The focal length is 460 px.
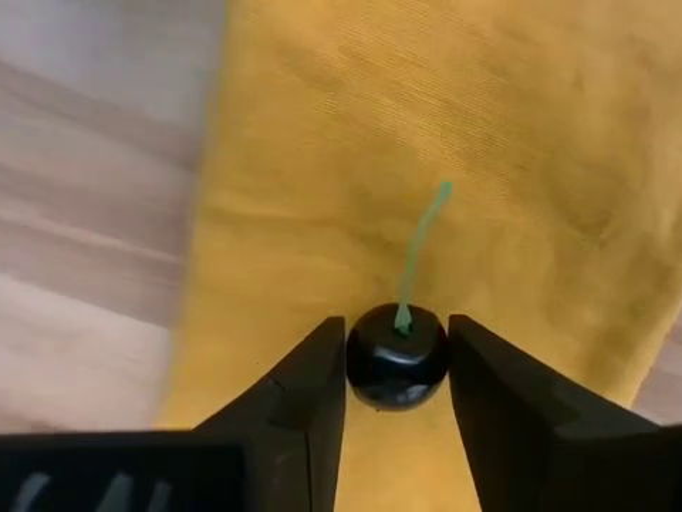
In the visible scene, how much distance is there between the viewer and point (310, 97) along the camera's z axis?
101mm

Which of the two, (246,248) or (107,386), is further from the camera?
(107,386)

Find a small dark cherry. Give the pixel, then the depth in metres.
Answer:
(395, 360), 0.100 metres

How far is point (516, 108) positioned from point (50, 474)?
103 millimetres

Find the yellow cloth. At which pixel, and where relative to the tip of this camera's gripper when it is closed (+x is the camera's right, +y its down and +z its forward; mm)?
[492, 169], offset (20, -39, -3)

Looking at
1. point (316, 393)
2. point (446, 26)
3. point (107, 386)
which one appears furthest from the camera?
point (107, 386)

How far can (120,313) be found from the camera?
0.129 metres

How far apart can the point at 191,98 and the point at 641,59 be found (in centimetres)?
10.2

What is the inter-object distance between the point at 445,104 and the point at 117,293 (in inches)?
3.86

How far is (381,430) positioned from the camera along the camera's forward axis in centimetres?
12.9

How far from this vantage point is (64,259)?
0.125 m

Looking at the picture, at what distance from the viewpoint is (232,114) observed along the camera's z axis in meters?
0.103

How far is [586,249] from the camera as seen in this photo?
110mm

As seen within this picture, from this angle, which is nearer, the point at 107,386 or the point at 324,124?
the point at 324,124

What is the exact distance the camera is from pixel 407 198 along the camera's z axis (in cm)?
10.8

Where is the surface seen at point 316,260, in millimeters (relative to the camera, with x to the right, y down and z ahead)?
(-6, 1, 112)

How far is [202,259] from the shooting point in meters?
0.113

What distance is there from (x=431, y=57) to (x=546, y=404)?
0.073 metres

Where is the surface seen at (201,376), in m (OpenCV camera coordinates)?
(-0.037, 0.032, 0.124)
